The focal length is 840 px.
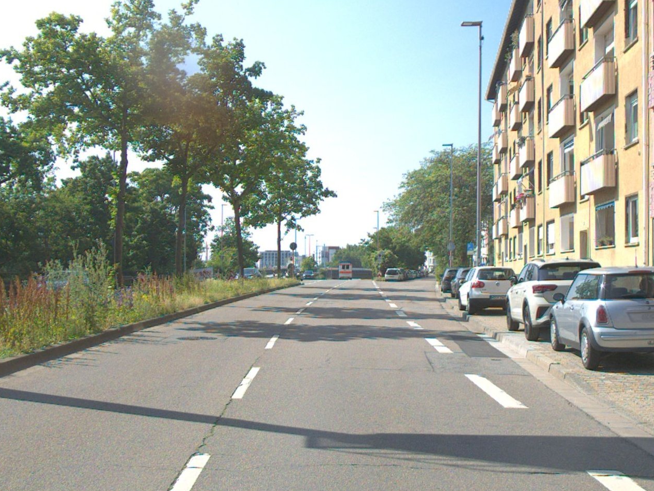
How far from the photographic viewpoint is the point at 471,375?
1213 centimetres

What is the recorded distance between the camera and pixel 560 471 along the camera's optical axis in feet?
21.0

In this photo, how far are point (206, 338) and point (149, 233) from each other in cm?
6176

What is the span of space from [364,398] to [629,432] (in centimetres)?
308

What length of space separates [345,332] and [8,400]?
435 inches

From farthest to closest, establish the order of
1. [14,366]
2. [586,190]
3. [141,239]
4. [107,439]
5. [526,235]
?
[141,239]
[526,235]
[586,190]
[14,366]
[107,439]

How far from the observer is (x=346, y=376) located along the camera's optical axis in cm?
1192

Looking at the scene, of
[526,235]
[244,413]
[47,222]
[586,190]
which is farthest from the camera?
[47,222]

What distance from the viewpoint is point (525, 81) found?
41.4 metres

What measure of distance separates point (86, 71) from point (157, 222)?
58.1 m

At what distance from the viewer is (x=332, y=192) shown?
211ft

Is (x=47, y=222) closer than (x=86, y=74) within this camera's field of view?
No

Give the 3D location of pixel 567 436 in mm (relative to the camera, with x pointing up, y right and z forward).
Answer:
(-1718, 2269, 7838)

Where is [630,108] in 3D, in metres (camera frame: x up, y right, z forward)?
(3.90, 9.09, 25.04)

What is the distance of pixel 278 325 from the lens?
21.8 m

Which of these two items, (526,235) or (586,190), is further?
(526,235)

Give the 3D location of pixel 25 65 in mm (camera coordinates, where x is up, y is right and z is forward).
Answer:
(4493, -7902, 22067)

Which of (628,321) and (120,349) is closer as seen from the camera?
(628,321)

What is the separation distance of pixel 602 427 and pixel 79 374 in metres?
7.00

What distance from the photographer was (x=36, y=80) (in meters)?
24.0

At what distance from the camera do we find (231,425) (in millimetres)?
8120

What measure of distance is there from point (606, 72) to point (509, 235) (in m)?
29.9

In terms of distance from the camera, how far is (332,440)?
24.5 feet
